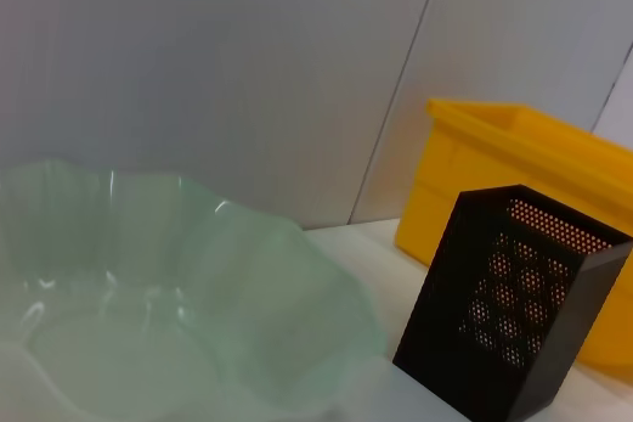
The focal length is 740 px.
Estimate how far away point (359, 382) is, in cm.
39.5
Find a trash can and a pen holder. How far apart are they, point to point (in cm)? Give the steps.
Trash can: pixel (560, 211), depth ≈ 41.5 cm
Pen holder: pixel (512, 308), depth ≈ 36.7 cm
Gap across the image ≈ 6.5 cm
Depth gap = 41.5 - 36.7 = 4.8 cm
Total distance = √(gap across the image² + depth gap²) = √(6.5² + 4.8²) = 8.1 cm
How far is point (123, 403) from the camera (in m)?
0.326
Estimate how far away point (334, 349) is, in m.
0.350
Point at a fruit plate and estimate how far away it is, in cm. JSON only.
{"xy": [123, 333], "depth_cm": 37.0}
